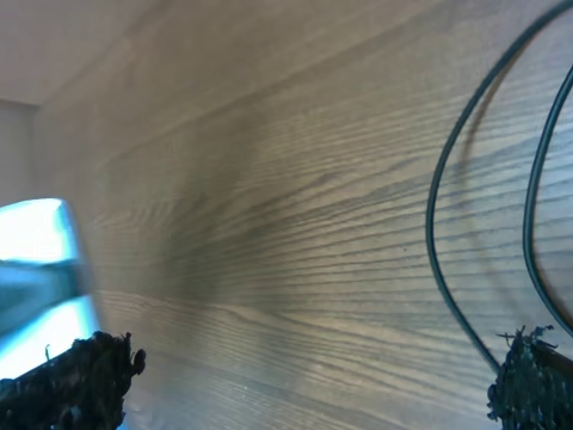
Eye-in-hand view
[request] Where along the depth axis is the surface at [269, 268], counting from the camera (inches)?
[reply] Its depth is about 14.6 inches.
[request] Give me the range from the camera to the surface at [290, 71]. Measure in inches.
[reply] About 13.6 inches.
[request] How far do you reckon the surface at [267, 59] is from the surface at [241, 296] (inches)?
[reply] Roughly 9.2 inches in a straight line.
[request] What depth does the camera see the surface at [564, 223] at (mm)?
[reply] The surface at [564, 223] sits about 201 millimetres away.
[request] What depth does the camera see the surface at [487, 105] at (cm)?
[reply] I'd estimate 22.8 centimetres.
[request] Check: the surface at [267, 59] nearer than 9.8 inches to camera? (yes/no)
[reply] no
